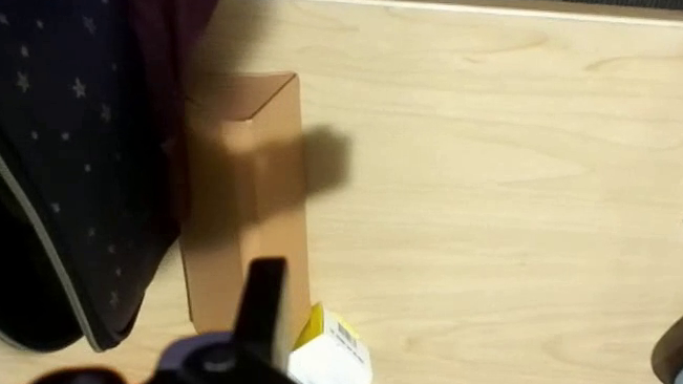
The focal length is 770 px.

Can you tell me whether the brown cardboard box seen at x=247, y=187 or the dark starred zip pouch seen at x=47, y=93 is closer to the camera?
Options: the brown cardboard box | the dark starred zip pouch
the dark starred zip pouch
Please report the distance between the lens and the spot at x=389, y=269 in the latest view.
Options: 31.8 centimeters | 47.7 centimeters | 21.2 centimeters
47.7 centimeters
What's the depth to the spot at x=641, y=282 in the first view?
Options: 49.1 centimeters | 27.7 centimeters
49.1 centimeters
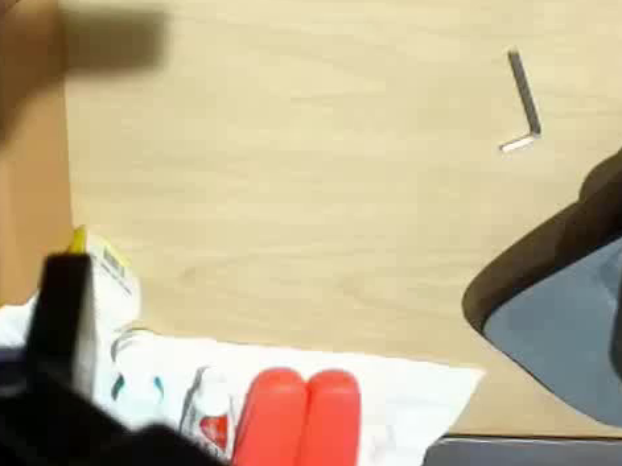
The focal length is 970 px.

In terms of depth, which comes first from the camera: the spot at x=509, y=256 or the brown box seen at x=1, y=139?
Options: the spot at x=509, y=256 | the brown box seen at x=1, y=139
the brown box seen at x=1, y=139
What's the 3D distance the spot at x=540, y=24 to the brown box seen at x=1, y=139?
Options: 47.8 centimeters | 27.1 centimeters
27.1 centimeters
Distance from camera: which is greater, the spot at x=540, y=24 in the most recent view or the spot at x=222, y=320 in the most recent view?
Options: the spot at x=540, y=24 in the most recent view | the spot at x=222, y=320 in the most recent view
the spot at x=222, y=320 in the most recent view
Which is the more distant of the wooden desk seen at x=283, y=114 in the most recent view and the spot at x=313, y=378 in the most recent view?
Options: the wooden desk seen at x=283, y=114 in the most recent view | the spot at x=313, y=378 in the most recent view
the spot at x=313, y=378 in the most recent view
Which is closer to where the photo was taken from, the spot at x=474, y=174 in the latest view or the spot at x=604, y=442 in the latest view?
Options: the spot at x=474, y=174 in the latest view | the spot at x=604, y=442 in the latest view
the spot at x=474, y=174 in the latest view
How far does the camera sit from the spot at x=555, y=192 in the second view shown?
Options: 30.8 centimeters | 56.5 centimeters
56.5 centimeters
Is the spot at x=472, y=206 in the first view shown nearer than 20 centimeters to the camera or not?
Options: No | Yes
No
